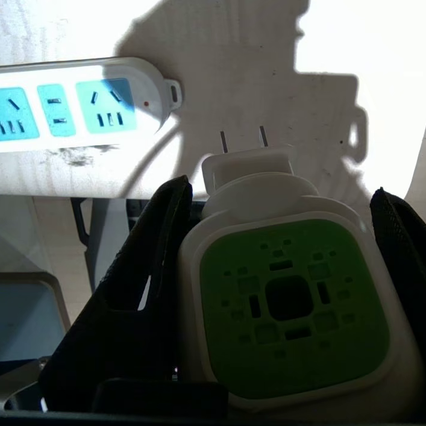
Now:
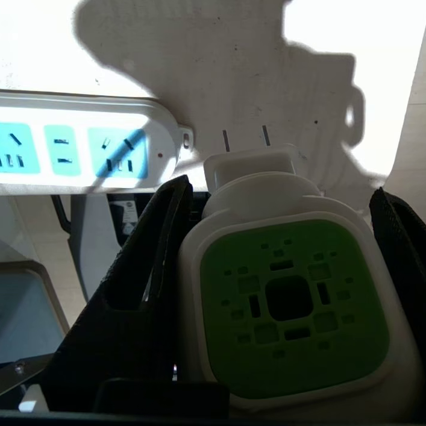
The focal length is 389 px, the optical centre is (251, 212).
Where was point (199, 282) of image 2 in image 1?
on the gripper
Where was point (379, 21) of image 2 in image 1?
[400, 58]
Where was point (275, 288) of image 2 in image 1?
on the gripper
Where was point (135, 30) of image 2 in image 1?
[185, 56]
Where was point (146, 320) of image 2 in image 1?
on the gripper
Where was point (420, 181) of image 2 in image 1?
out of view
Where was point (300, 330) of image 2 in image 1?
on the gripper
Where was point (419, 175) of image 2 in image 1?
out of view
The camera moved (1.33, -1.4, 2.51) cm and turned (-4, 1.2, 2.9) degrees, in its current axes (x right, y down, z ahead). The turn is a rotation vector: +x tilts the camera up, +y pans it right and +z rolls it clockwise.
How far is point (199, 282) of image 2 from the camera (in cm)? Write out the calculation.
Match in image 1: it moves with the camera, so can't triangulate
Depth by eye ~ 8.6 cm
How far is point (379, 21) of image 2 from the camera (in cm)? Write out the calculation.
Match in image 1: (400, 58)
Lens distortion: small
With the camera's turn undone = (400, 58) rotated by (4, -1.2, -2.9) degrees = (386, 20)
Shift in x = 386 - 379 = 7 px, too small to triangulate
Depth by eye ~ 23.5 cm
